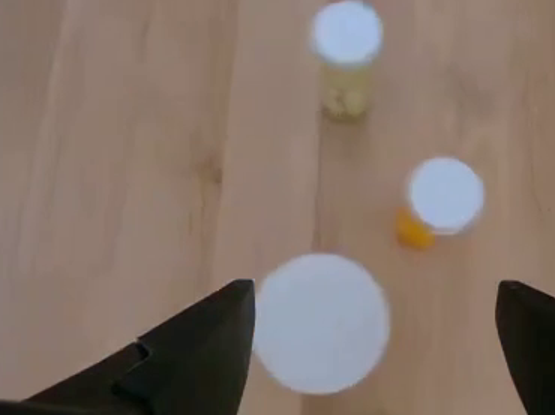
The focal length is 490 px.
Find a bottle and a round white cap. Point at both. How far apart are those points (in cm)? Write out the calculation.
Bottle: at (347, 24), depth ≈ 18.1 cm
Round white cap: at (447, 191), depth ≈ 16.6 cm
Difference in the image plane ≈ 7.1 cm
Depth difference = 18.1 − 16.6 = 1.5 cm
Distance = √(difference in the image plane² + depth difference²) = √(7.1² + 1.5²) = 7.3 cm
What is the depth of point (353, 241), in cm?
22.3
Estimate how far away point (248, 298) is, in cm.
9.8
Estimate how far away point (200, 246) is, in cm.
22.3
